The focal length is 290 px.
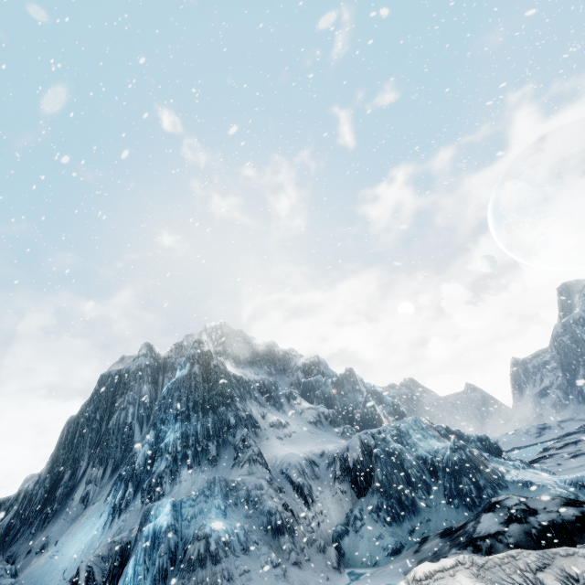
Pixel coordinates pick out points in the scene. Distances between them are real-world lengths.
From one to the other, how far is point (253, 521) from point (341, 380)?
25275 millimetres

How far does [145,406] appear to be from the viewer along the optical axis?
33.6 meters

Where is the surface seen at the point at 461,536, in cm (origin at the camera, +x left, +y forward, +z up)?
(-583, 1011, -842)

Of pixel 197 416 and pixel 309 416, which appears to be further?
pixel 309 416

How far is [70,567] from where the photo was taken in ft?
60.7

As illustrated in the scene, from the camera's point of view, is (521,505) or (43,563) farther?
(43,563)

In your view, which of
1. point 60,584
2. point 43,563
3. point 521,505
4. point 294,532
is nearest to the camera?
point 521,505

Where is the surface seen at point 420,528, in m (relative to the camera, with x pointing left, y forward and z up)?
(-5.65, 12.88, -10.40)

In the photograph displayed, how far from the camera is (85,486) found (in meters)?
26.8

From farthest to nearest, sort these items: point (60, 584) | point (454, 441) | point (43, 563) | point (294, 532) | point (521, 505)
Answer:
1. point (43, 563)
2. point (60, 584)
3. point (454, 441)
4. point (294, 532)
5. point (521, 505)

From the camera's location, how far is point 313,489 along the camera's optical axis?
1623 cm

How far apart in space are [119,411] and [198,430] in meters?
14.8

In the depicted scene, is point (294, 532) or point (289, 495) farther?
point (289, 495)

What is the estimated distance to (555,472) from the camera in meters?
18.6

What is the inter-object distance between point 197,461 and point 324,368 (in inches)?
841

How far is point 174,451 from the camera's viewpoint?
73.5 feet

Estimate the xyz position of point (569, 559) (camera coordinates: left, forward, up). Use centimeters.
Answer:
(-421, 445, -407)

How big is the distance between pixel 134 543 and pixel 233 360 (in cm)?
2771

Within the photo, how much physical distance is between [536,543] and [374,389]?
3051 cm

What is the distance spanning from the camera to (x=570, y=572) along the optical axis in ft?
13.9

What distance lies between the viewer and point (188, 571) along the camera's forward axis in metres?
10.3

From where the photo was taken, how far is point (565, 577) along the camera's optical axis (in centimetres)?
418

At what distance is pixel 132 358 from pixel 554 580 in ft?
163
